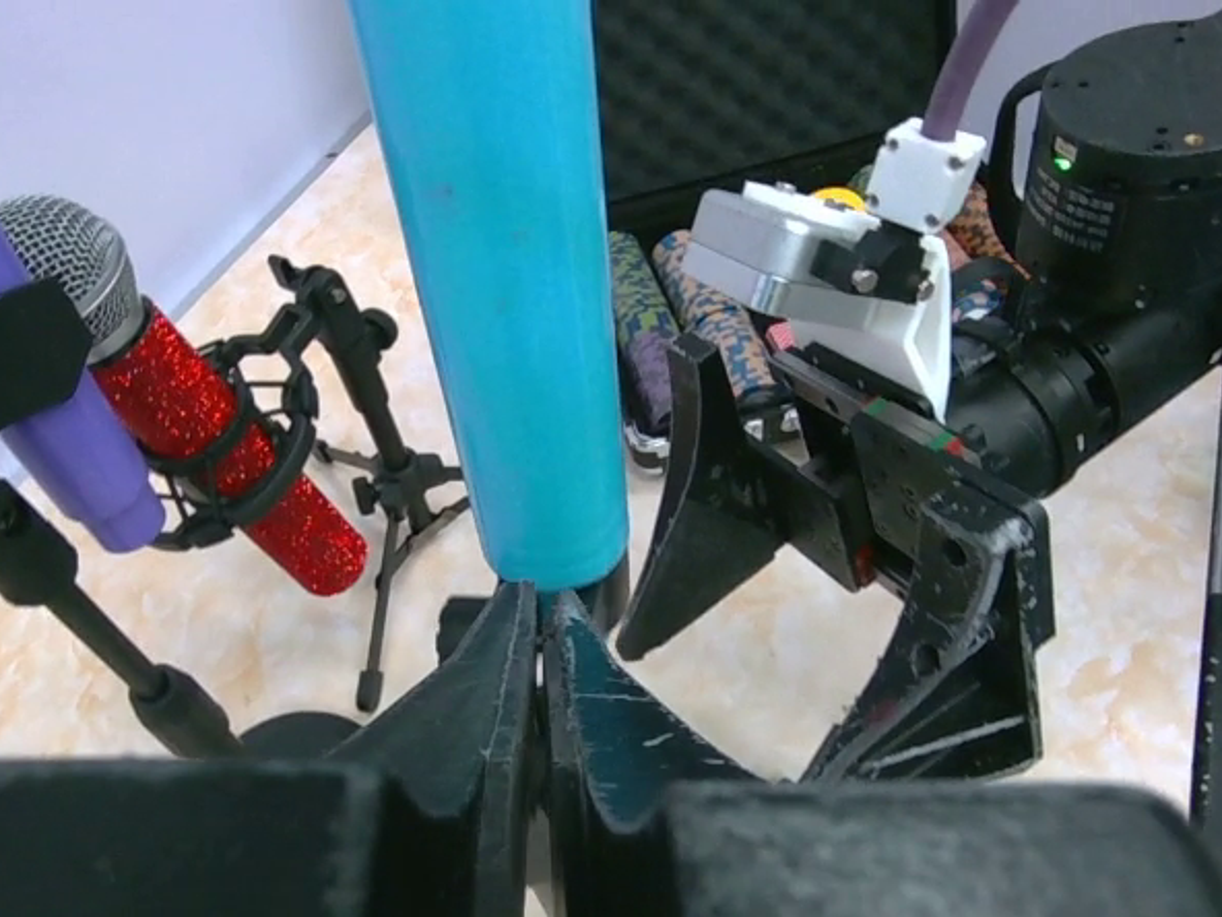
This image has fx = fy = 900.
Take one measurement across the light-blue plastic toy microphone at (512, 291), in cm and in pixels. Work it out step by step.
Physical size ~ 2.9 cm
Endpoints: (420, 298), (610, 284)
Size in the image = sqrt((610 - 420)**2 + (298 - 284)**2) = 191 px
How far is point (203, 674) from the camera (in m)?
0.505
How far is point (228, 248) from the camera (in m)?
0.778
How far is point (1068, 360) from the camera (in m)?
0.253
